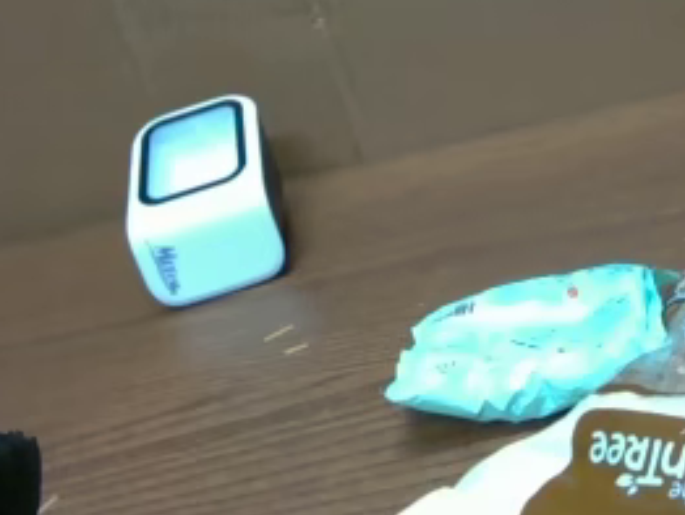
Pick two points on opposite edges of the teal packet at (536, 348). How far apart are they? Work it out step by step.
Actual size ≈ 11.8 cm
Opposite edges: (396, 379), (663, 320)
Apparent size = √((663 - 396)² + (379 - 320)²) = 273 px
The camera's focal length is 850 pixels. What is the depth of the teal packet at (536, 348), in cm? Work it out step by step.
Distance from the camera = focal length · actual size / apparent size = 850 · 11.8 / 273 = 36.7 cm
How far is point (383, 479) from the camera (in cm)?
35.7
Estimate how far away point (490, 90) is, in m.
0.629
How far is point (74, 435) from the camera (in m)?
0.447
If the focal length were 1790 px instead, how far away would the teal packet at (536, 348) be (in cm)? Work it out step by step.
Distance from the camera = focal length · actual size / apparent size = 1790 · 11.8 / 273 = 77.4 cm
